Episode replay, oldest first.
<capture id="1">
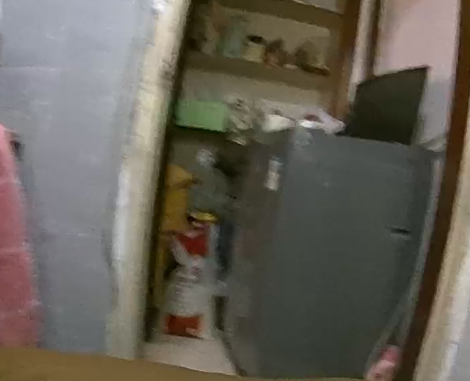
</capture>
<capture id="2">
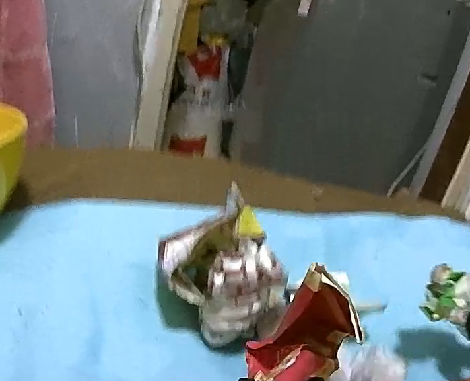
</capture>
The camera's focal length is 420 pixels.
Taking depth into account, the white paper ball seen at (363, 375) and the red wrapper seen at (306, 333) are 2 inches apart.
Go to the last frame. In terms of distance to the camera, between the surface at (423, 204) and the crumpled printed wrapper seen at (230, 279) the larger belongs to the surface at (423, 204).
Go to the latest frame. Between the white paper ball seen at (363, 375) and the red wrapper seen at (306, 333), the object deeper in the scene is the white paper ball.
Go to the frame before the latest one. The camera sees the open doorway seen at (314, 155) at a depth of 45 inches.
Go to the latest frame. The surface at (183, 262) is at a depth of 7 inches.
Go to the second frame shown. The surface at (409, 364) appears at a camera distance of 7 inches.
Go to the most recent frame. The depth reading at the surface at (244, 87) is 61 inches.
